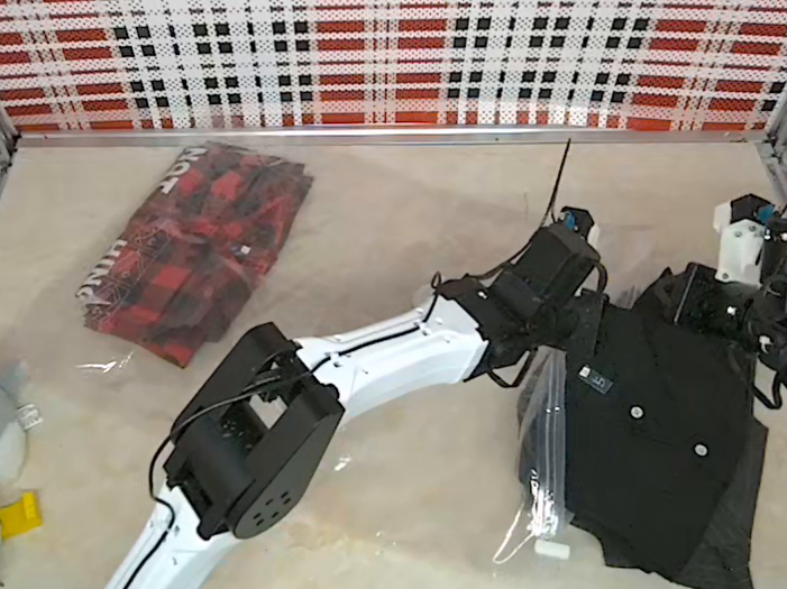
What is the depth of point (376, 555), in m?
0.849
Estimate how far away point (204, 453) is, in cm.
57.8
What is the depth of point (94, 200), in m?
1.179
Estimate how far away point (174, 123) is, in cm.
127.9
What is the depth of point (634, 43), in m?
1.183
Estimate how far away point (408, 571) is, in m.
0.842
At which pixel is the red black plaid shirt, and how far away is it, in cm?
(174, 274), 103.9 cm
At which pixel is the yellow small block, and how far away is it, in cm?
(26, 516), 85.5 cm
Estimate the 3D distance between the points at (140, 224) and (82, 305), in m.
0.132
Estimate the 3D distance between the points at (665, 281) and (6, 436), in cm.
73.5
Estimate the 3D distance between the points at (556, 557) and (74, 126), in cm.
92.7
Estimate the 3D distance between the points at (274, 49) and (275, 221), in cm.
25.8
